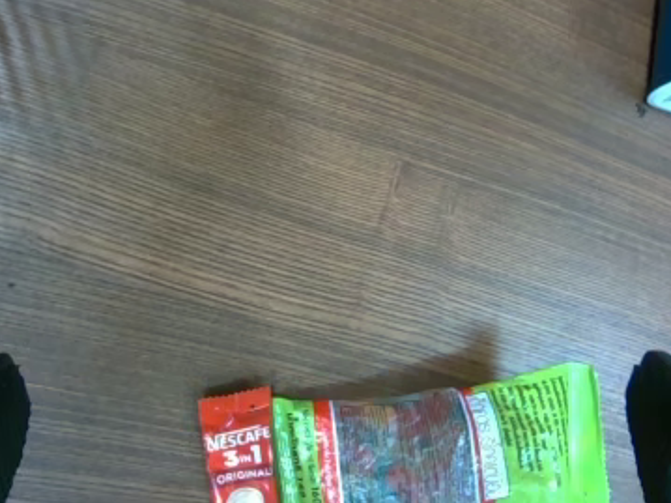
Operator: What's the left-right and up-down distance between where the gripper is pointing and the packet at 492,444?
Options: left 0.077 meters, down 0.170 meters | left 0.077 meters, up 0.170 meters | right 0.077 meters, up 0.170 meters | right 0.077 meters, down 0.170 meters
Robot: right 0.077 meters, down 0.170 meters
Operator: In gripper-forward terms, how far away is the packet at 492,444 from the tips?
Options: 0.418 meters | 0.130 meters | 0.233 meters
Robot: 0.130 meters
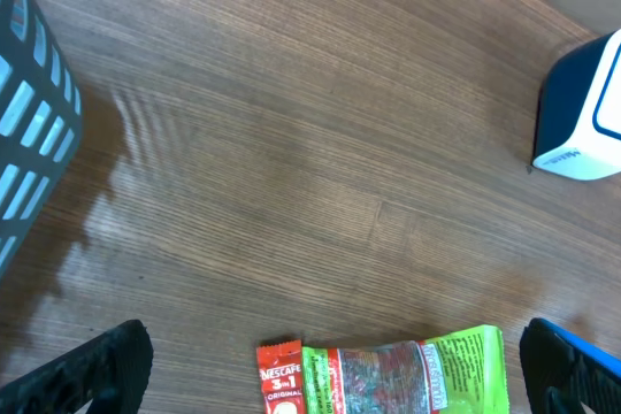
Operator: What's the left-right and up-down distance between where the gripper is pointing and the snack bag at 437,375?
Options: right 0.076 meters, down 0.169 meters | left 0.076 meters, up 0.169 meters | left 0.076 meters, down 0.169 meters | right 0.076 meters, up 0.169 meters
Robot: right 0.076 meters, down 0.169 meters
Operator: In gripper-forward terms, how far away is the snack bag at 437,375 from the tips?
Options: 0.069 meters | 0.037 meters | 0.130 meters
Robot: 0.130 meters
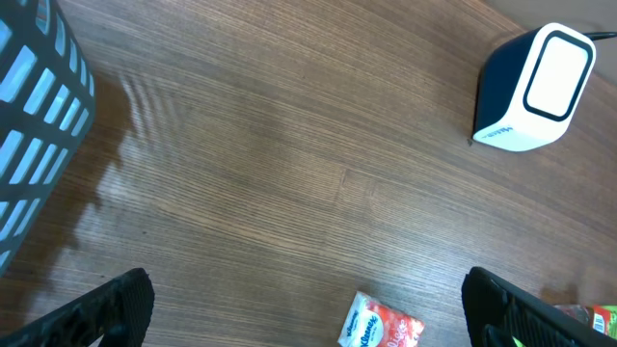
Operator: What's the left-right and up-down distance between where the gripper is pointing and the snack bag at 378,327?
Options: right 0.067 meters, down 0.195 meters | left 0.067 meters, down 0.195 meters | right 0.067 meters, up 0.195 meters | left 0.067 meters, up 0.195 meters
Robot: right 0.067 meters, down 0.195 meters
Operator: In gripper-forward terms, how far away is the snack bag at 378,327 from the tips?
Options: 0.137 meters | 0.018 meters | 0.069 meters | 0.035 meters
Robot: 0.137 meters
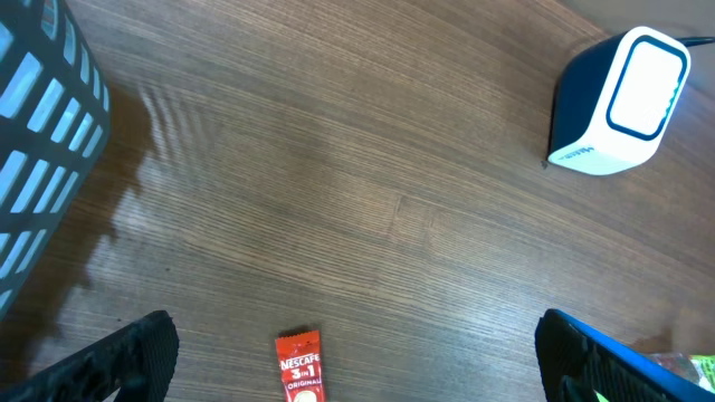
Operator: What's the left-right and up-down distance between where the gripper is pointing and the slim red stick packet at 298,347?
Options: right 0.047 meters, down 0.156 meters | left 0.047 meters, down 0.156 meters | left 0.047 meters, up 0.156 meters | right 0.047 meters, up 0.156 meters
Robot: left 0.047 meters, down 0.156 meters
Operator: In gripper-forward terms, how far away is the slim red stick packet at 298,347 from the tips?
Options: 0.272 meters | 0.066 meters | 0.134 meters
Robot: 0.134 meters
